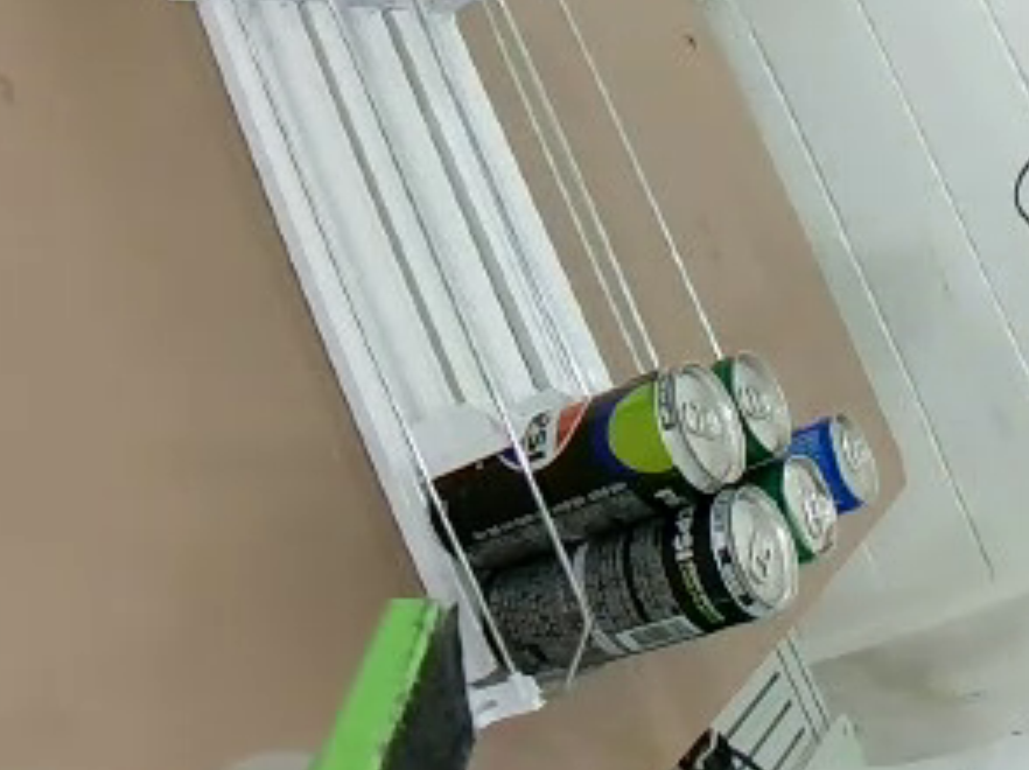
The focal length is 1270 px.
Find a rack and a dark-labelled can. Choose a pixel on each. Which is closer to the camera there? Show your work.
Rack: pixel (442, 295), depth: about 63.6 cm
Dark-labelled can: pixel (642, 449), depth: about 49.4 cm
Compare the depths: 49.4 < 63.6
Closer: dark-labelled can
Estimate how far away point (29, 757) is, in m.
0.351
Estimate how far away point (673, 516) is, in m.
0.504
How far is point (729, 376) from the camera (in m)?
0.562
